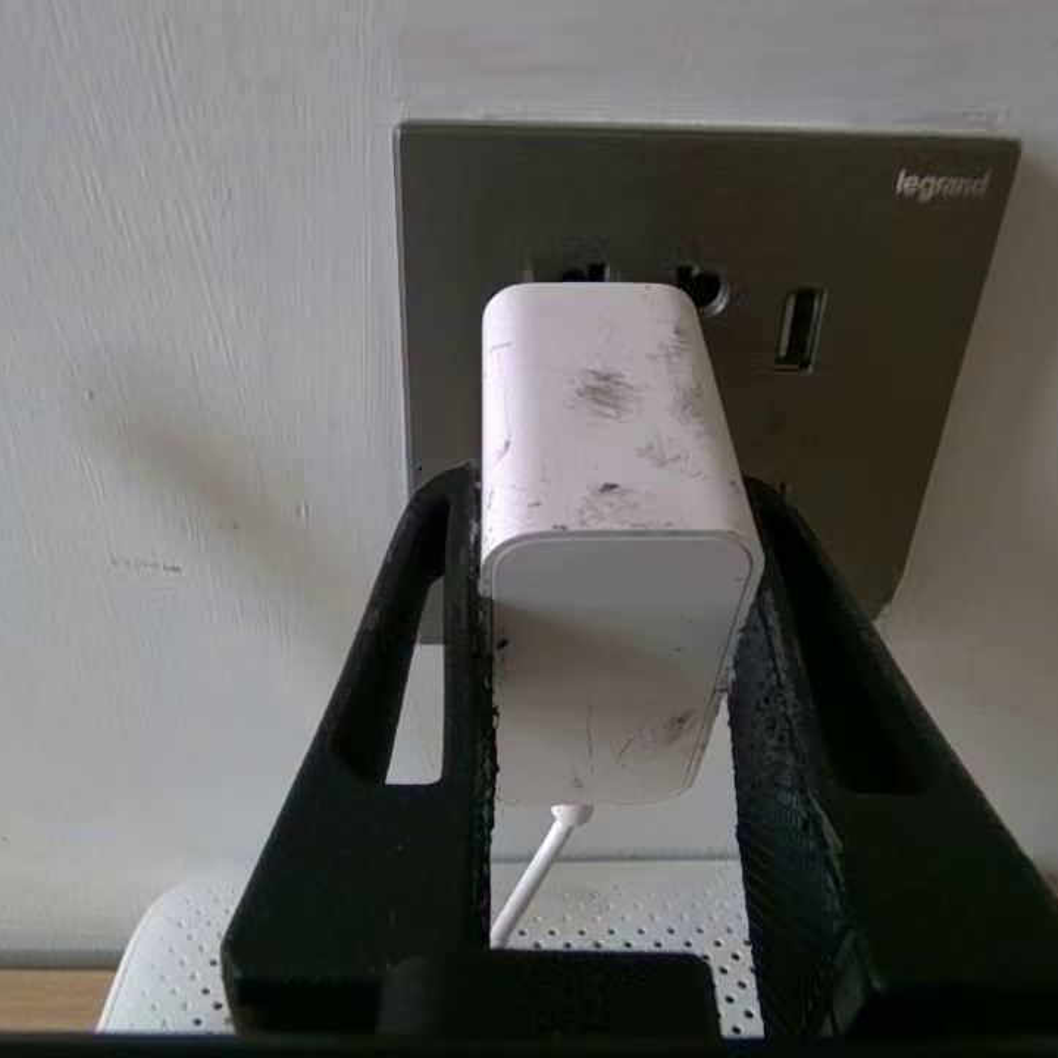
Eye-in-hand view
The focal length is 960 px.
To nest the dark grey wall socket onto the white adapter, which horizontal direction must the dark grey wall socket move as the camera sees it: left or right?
left
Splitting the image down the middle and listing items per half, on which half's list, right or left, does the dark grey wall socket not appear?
left
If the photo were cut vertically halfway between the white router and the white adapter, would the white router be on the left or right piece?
left
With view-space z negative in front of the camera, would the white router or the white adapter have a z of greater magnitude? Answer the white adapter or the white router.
the white router
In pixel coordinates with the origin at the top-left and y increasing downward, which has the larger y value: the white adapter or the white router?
the white router
